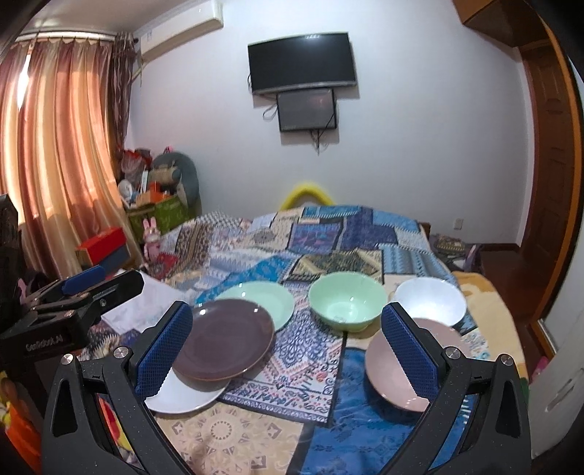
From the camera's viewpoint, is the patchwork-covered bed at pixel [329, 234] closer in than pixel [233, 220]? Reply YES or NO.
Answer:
YES
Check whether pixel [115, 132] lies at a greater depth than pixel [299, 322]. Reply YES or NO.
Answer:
YES
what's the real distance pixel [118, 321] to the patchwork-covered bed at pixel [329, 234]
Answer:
approximately 81.3cm
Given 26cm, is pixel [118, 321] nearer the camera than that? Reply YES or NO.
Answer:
NO
